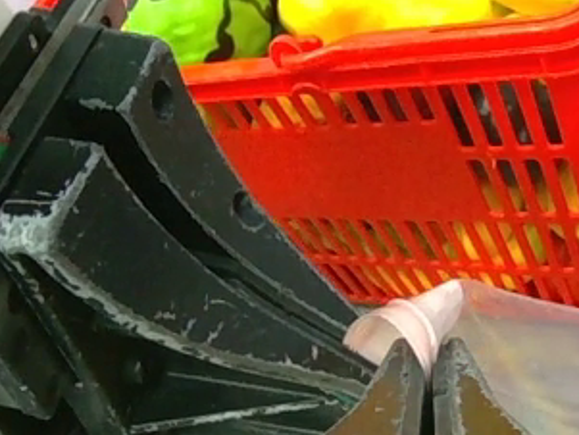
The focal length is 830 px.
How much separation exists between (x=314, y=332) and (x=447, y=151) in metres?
0.240

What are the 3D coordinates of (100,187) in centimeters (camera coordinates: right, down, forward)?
(-3.1, -0.5, 14.9)

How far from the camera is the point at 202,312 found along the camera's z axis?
0.169m

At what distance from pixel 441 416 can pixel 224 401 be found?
10.1 centimetres

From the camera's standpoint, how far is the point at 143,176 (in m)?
0.164

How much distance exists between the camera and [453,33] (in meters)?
0.340

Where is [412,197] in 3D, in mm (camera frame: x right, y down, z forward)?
(69, -11, 455)

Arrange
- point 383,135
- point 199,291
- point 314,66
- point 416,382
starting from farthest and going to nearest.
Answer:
point 383,135 > point 314,66 > point 199,291 > point 416,382

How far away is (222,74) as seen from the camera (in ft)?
1.413

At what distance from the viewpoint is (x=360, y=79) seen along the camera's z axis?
38.2 cm

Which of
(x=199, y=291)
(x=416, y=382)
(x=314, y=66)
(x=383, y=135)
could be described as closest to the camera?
(x=416, y=382)

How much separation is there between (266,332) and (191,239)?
0.025 meters

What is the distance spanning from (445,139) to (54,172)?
281 mm

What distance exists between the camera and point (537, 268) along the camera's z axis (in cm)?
45.8

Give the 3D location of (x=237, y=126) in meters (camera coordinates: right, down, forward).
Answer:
(-0.026, -0.050, 0.479)

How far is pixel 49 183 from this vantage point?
146mm

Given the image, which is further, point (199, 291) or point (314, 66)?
point (314, 66)

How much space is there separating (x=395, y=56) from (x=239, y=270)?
205mm

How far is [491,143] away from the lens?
1.288ft

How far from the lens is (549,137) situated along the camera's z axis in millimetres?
373

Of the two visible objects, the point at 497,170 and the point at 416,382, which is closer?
the point at 416,382

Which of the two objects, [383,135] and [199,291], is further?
[383,135]

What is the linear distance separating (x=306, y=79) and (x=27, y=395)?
265 millimetres
